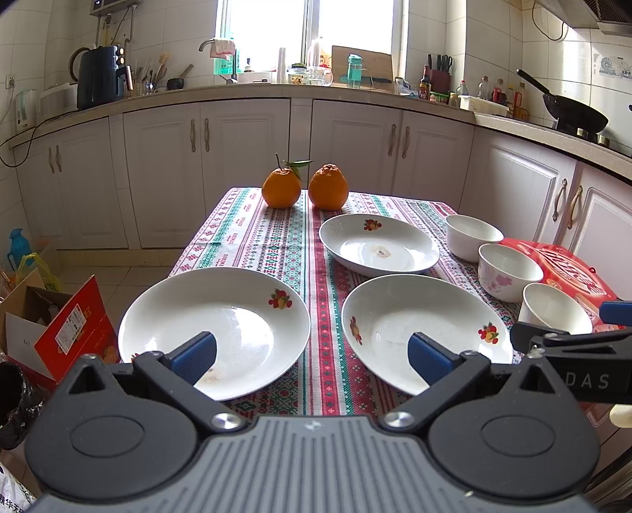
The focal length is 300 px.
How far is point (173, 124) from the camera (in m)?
1.024
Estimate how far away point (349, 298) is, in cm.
29.6
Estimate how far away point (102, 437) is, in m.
0.043
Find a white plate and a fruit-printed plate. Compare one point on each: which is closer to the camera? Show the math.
White plate: pixel (260, 330), depth ≈ 28.9 cm
Fruit-printed plate: pixel (371, 244), depth ≈ 47.2 cm
Comparison: 28.9 < 47.2
Closer to the camera: white plate
